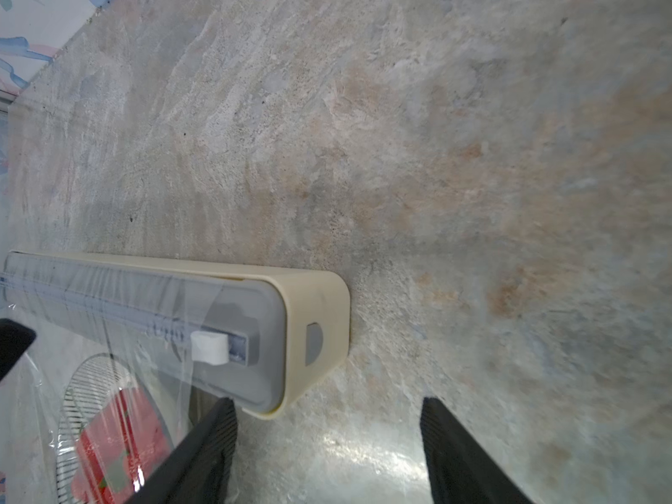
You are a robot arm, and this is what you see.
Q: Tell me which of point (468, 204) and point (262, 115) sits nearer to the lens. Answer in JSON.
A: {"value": "point (468, 204)"}
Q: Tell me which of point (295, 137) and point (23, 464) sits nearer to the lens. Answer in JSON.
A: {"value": "point (295, 137)"}
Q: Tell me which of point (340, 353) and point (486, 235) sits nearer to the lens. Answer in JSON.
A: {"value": "point (486, 235)"}
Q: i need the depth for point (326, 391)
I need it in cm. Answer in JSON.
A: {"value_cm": 16.7}
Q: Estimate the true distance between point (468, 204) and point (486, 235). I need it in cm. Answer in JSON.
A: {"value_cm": 1.6}
